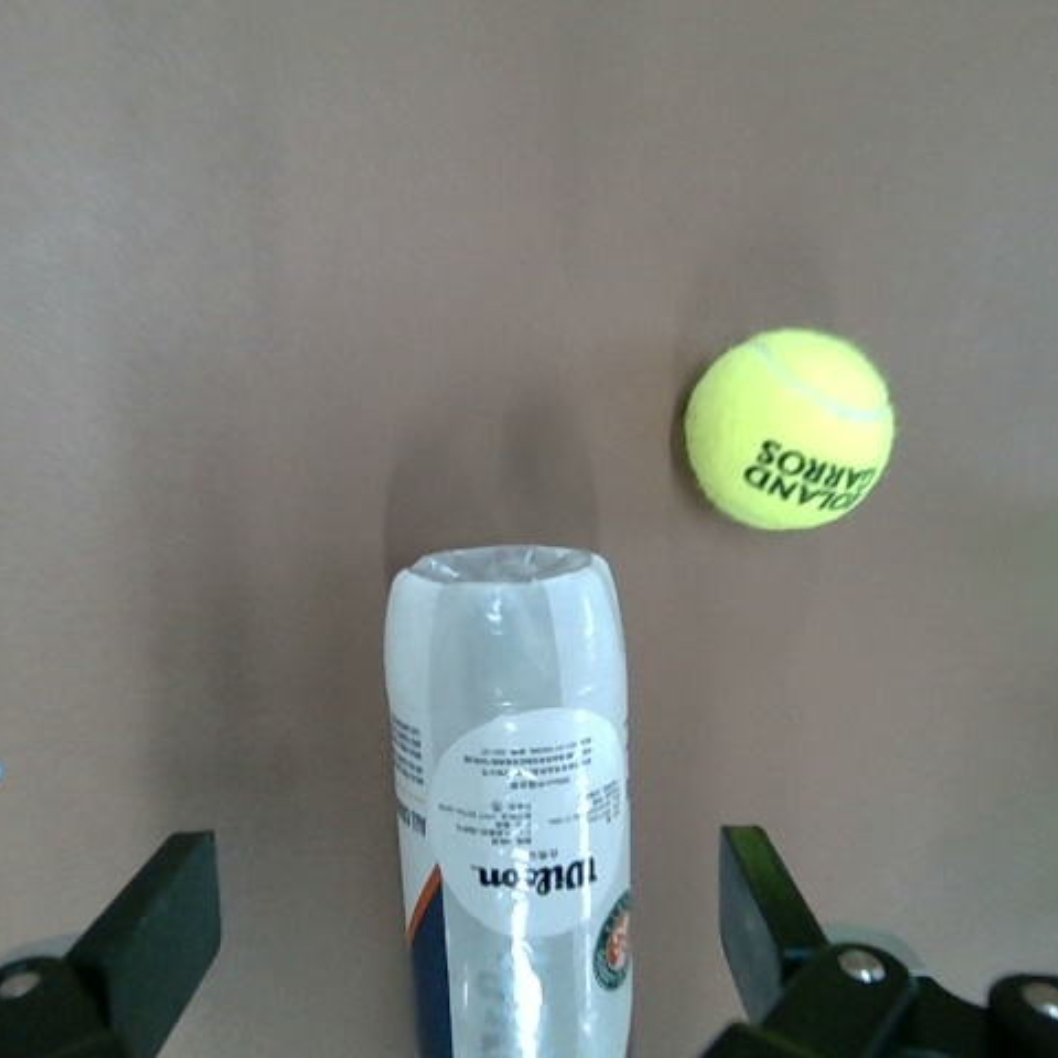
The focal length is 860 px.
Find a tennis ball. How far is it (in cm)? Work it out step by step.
Location: (792, 428)
Edge pixels: (684, 429), (893, 429)
Apparent size = 893 - 684 = 209 px
True size ~ 6.7 cm
Distance from the camera = focal length * true size / apparent size = 860 * 6.7 / 209 = 27.6 cm
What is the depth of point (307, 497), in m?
0.276
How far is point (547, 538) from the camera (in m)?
0.308
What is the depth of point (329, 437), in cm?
27.6
